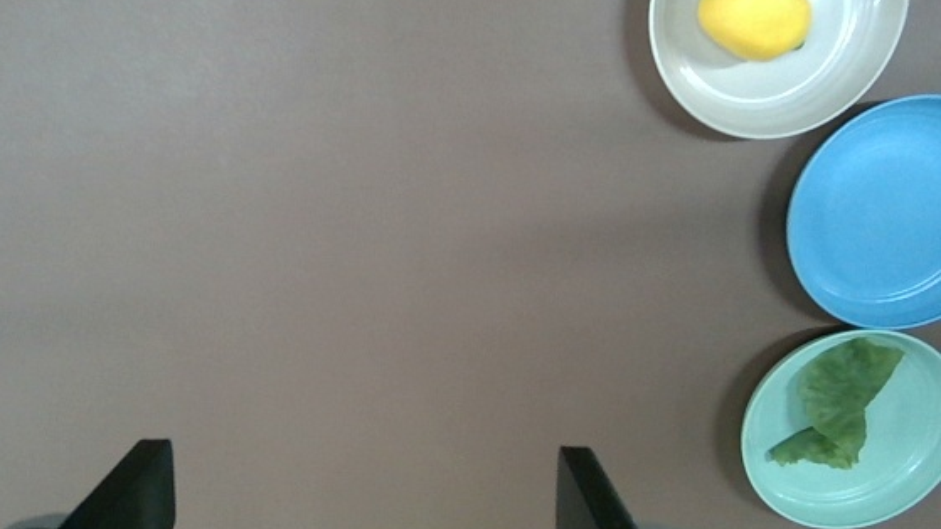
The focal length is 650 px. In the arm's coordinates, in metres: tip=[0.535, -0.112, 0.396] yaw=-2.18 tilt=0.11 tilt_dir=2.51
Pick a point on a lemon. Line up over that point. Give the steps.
Lemon: at (751, 5)
Where the gripper would land: (396, 213)
Offset right in the picture ≈ 0.258 m
Offset up in the picture ≈ 0.154 m
Picture right, in the arm's axes = (cos(yaw), sin(yaw)) = (cos(-2.18), sin(-2.18)) = (-0.572, -0.820)
Picture up, in the arm's axes = (-sin(yaw), cos(yaw)) = (0.820, -0.572)
Move = offset right * picture right + offset up * picture up = 0.258 * (-0.572, -0.820) + 0.154 * (0.820, -0.572) = (-0.021, -0.300) m
New position = tip + move = (0.535, -0.112) + (-0.021, -0.300) = (0.514, -0.412) m
Length of the move = sqrt((-0.021)^2 + (-0.300)^2) = 0.301 m
Already lined up (within 0.02 m)? 0.301 >= 0.02, so no
